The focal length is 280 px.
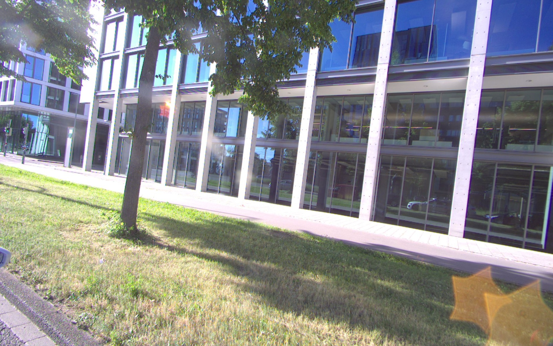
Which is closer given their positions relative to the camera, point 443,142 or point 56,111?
point 443,142

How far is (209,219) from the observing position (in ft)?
30.4

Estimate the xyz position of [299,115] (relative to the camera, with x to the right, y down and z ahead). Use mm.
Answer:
(465, -1337, 6070)

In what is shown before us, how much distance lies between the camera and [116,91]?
2534 cm

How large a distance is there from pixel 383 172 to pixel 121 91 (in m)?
23.0

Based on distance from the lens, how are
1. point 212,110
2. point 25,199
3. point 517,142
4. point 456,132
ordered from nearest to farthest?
point 25,199 → point 456,132 → point 212,110 → point 517,142

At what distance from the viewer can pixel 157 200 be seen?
12908 mm

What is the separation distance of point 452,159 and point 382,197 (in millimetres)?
4219

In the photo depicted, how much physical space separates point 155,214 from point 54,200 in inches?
115

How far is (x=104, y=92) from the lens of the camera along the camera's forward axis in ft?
87.2

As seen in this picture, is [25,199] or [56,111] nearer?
[25,199]

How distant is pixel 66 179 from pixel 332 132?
17.2 meters

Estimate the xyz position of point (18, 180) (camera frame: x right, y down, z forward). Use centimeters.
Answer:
(-1116, -1, 1221)

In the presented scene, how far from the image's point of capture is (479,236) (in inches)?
564

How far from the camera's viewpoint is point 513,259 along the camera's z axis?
8.53m

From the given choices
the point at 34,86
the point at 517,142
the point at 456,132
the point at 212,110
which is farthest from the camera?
the point at 34,86

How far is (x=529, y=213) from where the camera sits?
12.0m

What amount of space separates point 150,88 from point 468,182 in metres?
12.0

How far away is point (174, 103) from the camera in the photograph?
21203 millimetres

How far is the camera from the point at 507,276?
6482 mm

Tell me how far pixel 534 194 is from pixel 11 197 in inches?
733

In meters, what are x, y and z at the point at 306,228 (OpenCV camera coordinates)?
(0.99, 1.58, 9.84)

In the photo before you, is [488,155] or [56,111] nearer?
[488,155]
